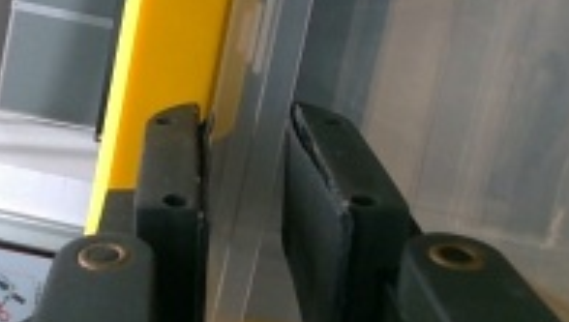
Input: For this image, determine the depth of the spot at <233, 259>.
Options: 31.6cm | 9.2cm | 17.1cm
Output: 9.2cm
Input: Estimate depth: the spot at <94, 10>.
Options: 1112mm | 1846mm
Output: 1846mm
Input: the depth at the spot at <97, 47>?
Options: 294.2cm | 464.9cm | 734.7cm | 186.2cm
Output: 186.2cm
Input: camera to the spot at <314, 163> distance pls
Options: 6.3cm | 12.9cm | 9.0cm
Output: 9.0cm
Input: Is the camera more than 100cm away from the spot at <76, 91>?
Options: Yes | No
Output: Yes
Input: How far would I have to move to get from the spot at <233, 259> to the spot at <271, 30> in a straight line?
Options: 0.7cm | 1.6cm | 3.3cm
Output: 3.3cm
